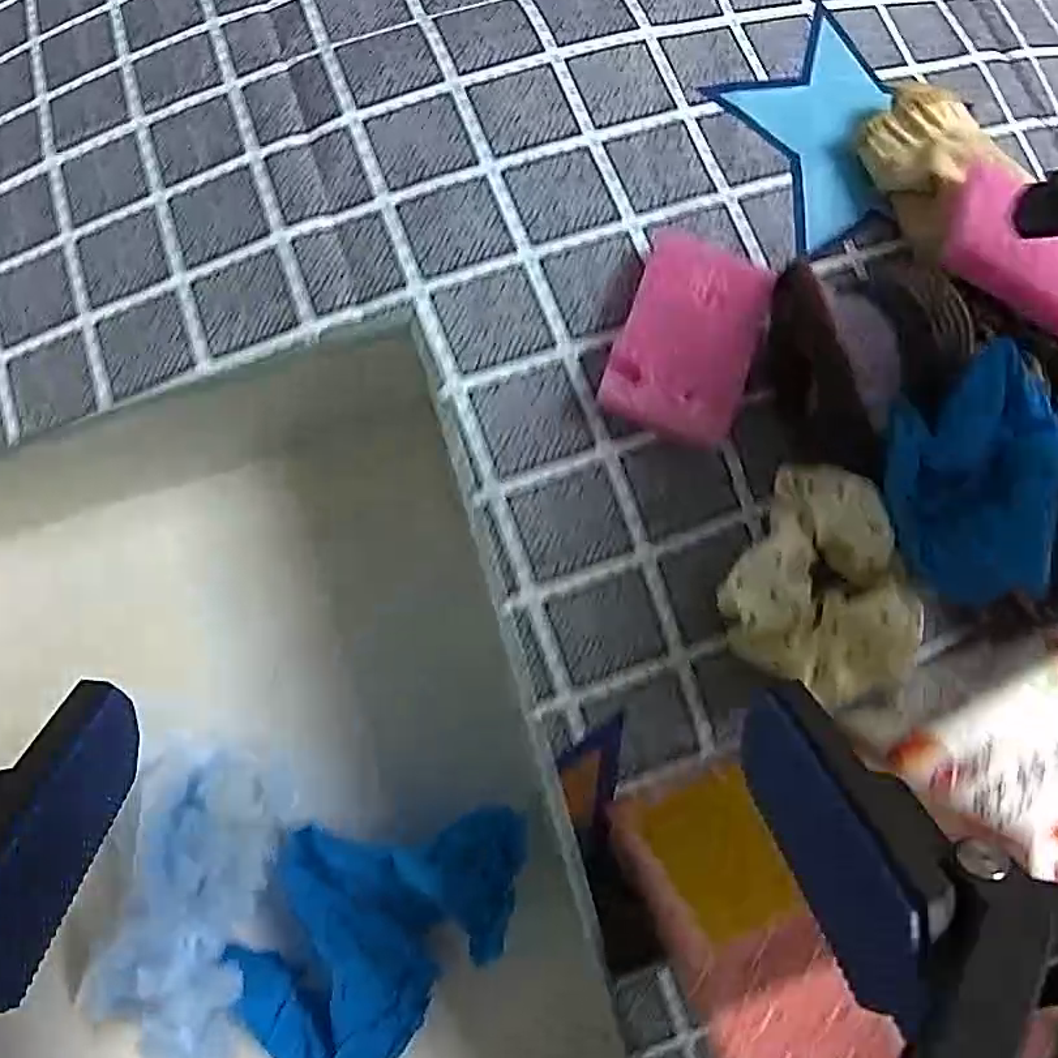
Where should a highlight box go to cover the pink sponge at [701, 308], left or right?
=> Right
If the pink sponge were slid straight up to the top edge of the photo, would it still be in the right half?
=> Yes
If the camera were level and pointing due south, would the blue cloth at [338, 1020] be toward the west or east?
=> East
